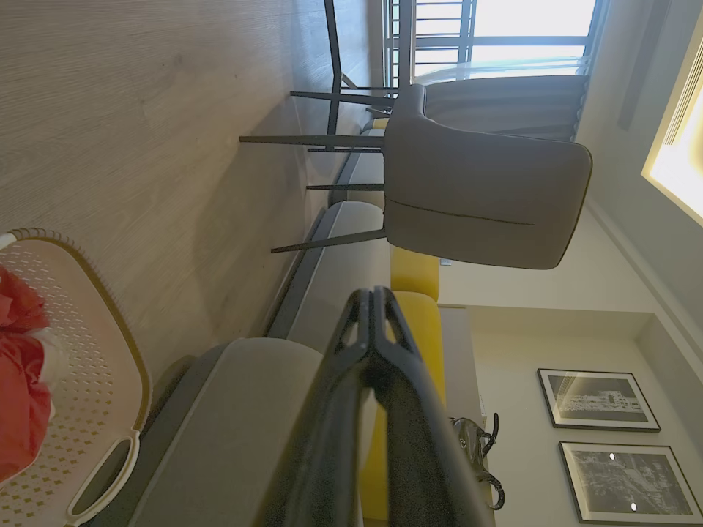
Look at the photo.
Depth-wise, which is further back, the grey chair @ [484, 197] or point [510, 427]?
Point [510, 427]
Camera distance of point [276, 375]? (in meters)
0.71m
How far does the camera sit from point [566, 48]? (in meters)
3.22m
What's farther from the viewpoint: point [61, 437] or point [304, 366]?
Point [304, 366]
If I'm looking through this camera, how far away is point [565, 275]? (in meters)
2.93m
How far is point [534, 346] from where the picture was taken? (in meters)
2.89m
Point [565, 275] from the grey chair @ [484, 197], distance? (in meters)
2.48m
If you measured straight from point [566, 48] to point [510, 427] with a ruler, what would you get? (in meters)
3.49m
